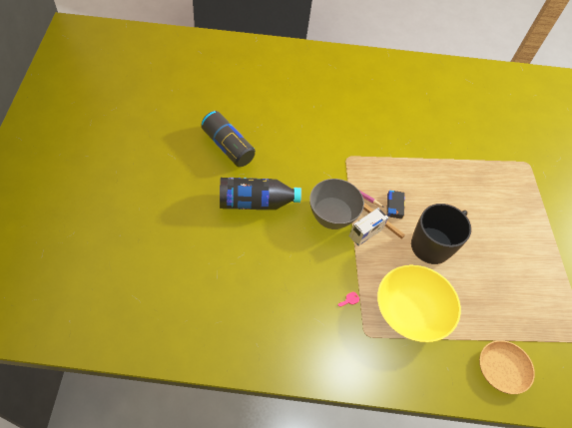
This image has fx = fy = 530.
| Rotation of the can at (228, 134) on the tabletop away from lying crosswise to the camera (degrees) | 51° |
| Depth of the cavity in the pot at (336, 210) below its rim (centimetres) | 4.5 centimeters |
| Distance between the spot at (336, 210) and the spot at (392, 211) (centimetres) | 11.2 centimeters |
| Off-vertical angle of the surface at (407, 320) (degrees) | 89° |
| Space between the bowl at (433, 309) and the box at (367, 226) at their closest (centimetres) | 8.5 centimeters |
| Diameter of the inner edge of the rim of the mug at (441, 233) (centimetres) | 8.8 centimeters |
